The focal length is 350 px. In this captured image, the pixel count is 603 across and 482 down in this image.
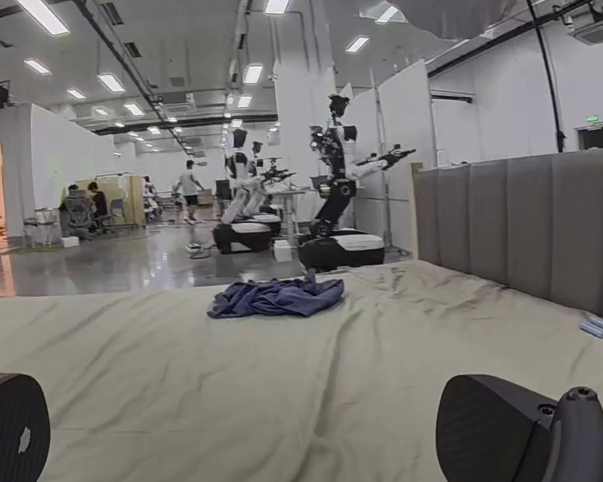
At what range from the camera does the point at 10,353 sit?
0.56 m

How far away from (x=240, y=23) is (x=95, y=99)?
419.9cm

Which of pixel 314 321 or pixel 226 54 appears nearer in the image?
pixel 314 321

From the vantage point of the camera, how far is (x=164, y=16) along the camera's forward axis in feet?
21.69

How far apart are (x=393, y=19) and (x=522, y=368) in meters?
9.55

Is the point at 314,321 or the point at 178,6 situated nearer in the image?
the point at 314,321

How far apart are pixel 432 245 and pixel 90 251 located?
543.7 centimetres

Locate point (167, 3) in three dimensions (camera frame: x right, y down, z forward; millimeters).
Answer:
(-2820, -5319, 6183)

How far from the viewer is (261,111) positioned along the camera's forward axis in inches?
332.31

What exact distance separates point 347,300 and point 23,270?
184.89 inches

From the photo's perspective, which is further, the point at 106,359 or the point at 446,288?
the point at 446,288

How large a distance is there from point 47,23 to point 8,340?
16.715 feet

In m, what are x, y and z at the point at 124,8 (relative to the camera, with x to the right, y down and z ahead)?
(-3.811, -5.274, 5.993)

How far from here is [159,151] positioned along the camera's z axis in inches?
313.61

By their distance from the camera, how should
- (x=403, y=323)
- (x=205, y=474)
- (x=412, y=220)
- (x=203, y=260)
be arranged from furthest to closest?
1. (x=203, y=260)
2. (x=412, y=220)
3. (x=403, y=323)
4. (x=205, y=474)

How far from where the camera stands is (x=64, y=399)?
435mm

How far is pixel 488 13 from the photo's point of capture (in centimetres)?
104.8

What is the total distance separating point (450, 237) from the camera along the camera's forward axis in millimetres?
1140

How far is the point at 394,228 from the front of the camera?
12.332ft

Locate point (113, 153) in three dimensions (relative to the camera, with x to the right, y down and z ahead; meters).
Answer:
(-4.564, -2.136, 7.523)

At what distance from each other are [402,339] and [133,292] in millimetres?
857

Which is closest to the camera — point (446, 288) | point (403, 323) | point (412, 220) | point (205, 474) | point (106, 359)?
point (205, 474)

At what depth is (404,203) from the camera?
3485 millimetres
